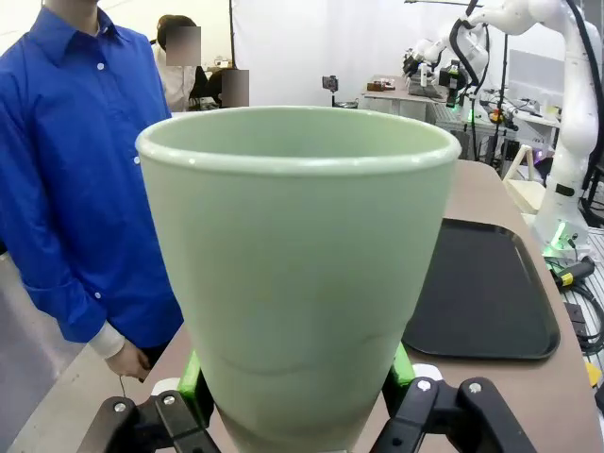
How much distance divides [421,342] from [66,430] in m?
1.41

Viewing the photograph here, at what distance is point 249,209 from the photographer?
2.17 inches

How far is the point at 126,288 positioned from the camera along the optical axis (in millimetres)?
567

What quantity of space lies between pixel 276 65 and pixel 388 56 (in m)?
0.97

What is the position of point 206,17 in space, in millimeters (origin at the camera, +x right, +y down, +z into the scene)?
(-823, -1953, 2603)

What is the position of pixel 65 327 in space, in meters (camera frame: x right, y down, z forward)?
(-0.409, 0.168, 0.494)

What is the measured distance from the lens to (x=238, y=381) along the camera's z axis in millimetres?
82

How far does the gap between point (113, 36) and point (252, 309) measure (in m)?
0.63

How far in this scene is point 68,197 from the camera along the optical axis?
0.45 meters

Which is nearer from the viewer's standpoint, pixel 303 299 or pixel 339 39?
pixel 303 299

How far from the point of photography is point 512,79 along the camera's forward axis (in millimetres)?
1850

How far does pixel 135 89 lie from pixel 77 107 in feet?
0.41

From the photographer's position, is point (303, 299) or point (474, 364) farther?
point (474, 364)

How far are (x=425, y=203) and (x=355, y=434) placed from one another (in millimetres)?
93

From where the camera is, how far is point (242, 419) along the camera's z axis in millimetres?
94

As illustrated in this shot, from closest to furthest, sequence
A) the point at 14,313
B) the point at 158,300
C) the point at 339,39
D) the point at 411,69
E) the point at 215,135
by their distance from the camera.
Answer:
the point at 215,135, the point at 158,300, the point at 14,313, the point at 411,69, the point at 339,39

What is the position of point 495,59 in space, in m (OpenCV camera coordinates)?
(1.550, -1.351, 2.115)

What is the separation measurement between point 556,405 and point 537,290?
8.39 inches

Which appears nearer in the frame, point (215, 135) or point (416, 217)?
point (416, 217)

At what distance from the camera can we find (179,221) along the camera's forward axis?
2.37 inches

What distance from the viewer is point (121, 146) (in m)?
0.50

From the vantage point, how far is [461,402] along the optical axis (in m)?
0.09

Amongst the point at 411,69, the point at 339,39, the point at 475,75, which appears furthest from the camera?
the point at 339,39
